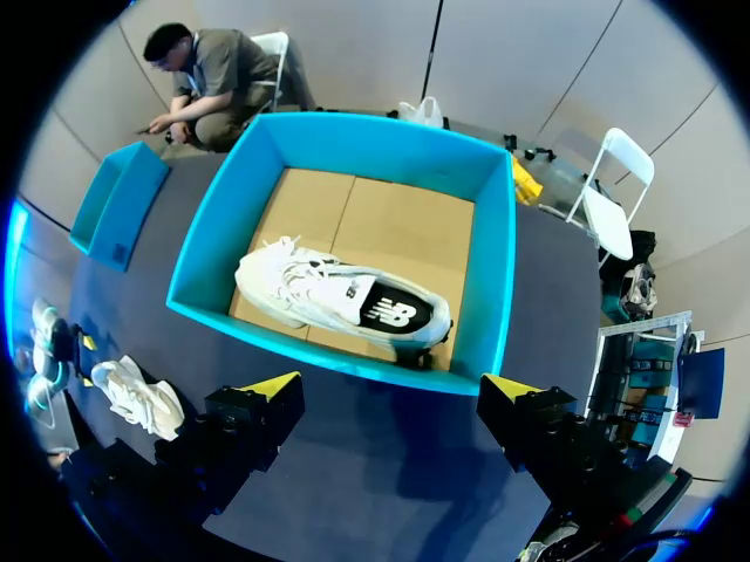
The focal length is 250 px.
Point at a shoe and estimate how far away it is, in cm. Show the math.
Position in the image: (300, 286)
Edges: (331, 330), (356, 265)
Span in the image = sqrt((356 - 331)**2 + (330 - 265)**2) = 70 px
Real span ~ 7.2 cm
Depth = focal length * real span / span in the image = 250 * 7.2 / 70 = 25.7 cm
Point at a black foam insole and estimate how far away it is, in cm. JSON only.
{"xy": [391, 310], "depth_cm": 30.6}
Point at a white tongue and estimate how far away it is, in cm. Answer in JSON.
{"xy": [342, 293], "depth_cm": 24.3}
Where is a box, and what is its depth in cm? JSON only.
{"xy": [447, 163], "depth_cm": 32.2}
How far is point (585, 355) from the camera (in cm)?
35.4
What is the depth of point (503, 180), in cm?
27.0
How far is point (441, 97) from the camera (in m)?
1.14
